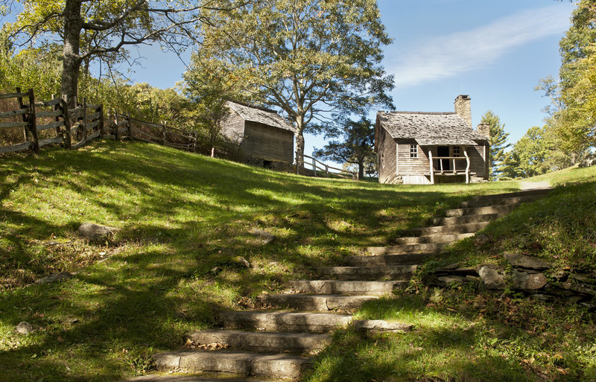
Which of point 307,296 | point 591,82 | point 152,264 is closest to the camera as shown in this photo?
point 307,296

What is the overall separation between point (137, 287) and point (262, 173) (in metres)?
13.9

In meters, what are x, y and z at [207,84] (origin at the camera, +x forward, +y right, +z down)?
(30.52, -7.63, -8.98)

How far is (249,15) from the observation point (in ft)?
105

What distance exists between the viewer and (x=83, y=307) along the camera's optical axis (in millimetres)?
5078

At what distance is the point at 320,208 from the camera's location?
9.57 meters

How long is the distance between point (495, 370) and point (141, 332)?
4.17 m

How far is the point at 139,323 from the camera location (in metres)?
4.94

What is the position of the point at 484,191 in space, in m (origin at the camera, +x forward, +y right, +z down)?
(14.70, 7.57, 0.03)

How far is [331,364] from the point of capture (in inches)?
147

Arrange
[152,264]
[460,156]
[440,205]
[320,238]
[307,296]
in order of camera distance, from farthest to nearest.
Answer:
1. [460,156]
2. [440,205]
3. [320,238]
4. [152,264]
5. [307,296]

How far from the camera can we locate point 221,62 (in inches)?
1266

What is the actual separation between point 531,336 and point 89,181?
34.5ft

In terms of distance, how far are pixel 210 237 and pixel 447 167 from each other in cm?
2922

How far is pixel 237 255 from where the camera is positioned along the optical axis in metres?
7.02

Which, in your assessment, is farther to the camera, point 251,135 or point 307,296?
point 251,135

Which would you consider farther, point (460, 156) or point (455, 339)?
point (460, 156)

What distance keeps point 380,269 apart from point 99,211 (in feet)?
21.7

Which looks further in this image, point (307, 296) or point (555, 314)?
point (307, 296)

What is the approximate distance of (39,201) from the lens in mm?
8305

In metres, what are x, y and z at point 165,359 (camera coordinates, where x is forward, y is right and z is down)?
(4.31, -1.58, 2.00)

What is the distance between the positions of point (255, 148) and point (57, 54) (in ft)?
53.7

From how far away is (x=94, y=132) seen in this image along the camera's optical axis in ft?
53.1
